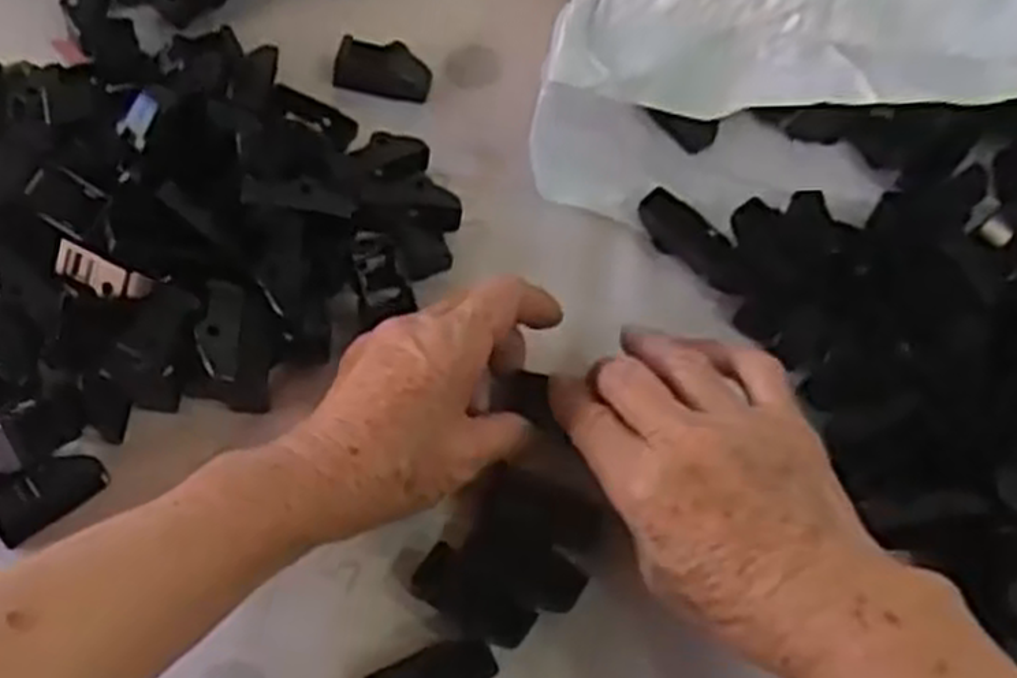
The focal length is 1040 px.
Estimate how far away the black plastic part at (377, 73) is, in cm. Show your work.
Edge pixels: (334, 59), (432, 79)
Real span ≈ 5.2 cm
Apparent span = √((432 - 334)² + (79 - 59)²) = 100 px
Distance from the camera = focal length · real span / apparent span = 1040 · 5.2 / 100 = 54.1 cm
